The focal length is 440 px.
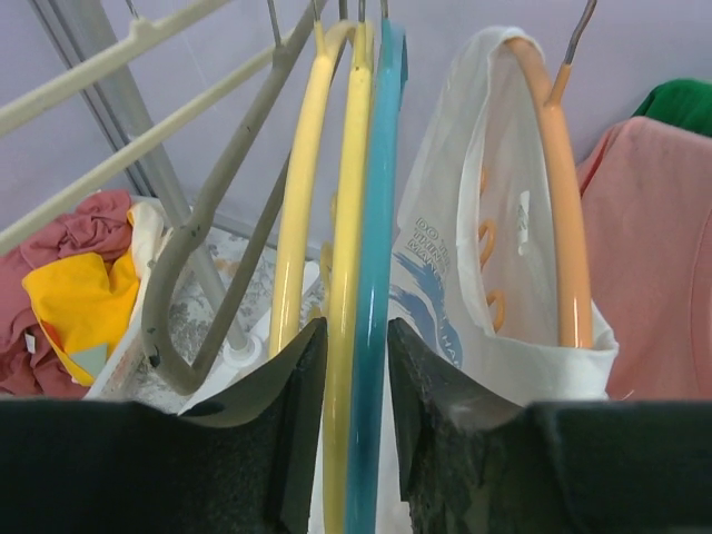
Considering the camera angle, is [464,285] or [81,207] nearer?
[464,285]

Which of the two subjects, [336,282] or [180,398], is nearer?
[336,282]

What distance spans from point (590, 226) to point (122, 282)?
0.575 metres

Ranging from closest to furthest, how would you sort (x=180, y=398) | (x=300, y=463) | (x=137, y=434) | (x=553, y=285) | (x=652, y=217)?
(x=137, y=434)
(x=300, y=463)
(x=553, y=285)
(x=652, y=217)
(x=180, y=398)

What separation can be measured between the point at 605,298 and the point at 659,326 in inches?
2.29

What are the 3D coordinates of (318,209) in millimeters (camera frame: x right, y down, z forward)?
(-65, -98, 682)

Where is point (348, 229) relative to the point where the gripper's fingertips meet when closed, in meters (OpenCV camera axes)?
(-0.003, -0.034, 0.007)

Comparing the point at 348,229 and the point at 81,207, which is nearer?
the point at 348,229

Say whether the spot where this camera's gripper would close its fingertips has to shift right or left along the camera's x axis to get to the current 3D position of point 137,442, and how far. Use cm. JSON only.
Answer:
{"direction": "left", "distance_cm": 1.6}

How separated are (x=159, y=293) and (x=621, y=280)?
12.80 inches

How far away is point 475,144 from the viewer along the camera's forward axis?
26.9cm

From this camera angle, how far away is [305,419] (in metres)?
0.093

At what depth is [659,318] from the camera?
29.2 cm

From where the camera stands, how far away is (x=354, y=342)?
14.7cm

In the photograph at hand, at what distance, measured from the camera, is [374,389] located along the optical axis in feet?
0.470

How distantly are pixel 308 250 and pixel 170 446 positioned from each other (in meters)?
0.728

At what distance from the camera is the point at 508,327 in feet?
0.756

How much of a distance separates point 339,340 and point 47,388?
61.1 centimetres

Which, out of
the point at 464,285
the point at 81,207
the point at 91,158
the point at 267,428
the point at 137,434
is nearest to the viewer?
the point at 137,434

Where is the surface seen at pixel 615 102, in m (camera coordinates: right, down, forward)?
(0.225, -0.149, 0.379)

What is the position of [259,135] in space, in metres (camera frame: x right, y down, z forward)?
(-0.144, -0.197, 0.624)

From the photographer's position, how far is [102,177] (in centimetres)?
29.6

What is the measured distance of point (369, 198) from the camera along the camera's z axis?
16.2 centimetres

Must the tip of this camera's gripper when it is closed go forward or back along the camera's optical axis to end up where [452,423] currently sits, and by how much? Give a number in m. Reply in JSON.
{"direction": "back", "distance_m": 0.085}

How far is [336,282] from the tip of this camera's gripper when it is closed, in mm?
17

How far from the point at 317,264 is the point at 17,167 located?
466mm

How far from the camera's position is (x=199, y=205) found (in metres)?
0.176
